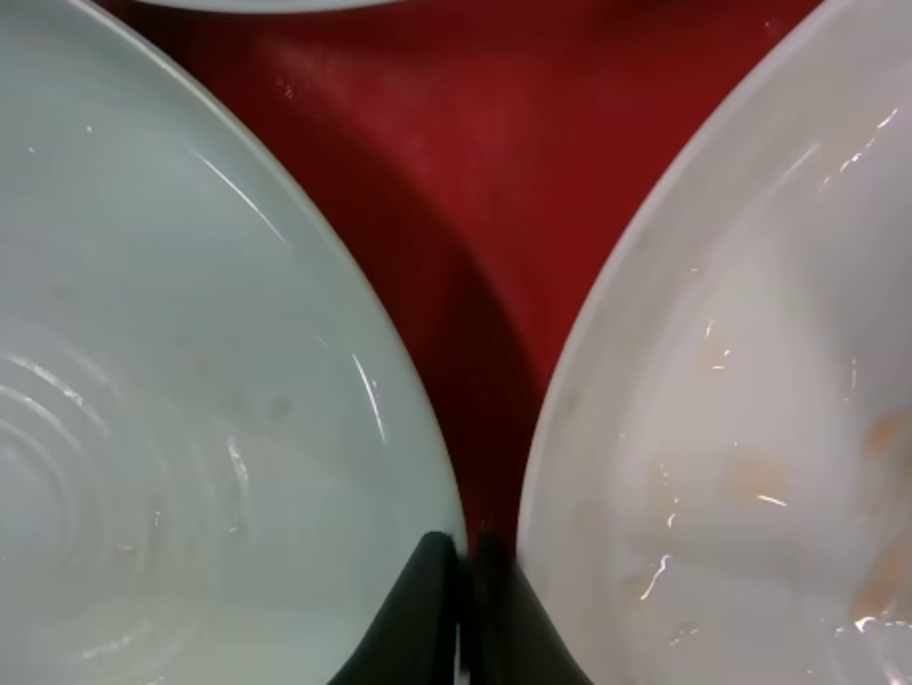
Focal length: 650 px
1. What's the approach distance from the fingertips to the white plate seen at (903,140) (mm)? Answer in JSON.
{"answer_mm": 14}
2. Need the left-right offset of the white plate seen at (903,140) wrt the fingertips. Report lengths in mm. Answer in JSON. Use signs: + is right.
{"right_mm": 58}
3. What vertical correction in the tool frame aligns the tool tip with the white plate seen at (903,140) (mm)? Answer in JSON. Positive means up.
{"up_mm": 58}
